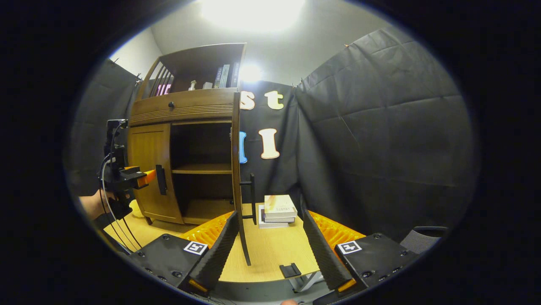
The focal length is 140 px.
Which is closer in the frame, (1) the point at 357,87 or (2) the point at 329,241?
(2) the point at 329,241

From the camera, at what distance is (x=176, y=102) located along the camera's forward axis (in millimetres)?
427

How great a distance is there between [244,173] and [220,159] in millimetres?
477

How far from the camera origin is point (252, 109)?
1.278 m

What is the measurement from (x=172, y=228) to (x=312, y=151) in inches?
44.78

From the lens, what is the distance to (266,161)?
1.273m

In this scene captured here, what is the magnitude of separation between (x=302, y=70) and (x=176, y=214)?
188.4cm

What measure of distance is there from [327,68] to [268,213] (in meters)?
1.170

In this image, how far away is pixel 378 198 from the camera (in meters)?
0.442

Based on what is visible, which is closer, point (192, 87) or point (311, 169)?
point (192, 87)

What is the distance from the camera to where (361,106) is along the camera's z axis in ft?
1.736

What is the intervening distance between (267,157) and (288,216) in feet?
2.401

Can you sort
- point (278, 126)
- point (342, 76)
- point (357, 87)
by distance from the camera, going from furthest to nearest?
point (278, 126)
point (342, 76)
point (357, 87)

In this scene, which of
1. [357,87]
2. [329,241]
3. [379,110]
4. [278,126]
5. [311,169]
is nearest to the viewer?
[329,241]

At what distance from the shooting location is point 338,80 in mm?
672

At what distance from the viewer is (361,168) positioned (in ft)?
1.848

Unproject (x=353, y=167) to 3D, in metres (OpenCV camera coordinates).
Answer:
(0.431, 0.070, 0.620)

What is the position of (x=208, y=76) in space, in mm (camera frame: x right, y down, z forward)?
(-458, -652, 745)

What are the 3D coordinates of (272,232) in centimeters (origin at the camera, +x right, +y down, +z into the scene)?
(0.7, 44.2, 59.2)

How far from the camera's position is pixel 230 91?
48.3 centimetres

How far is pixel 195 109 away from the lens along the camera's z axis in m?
0.451

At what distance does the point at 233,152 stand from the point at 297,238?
56.6cm

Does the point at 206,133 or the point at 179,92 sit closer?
the point at 179,92
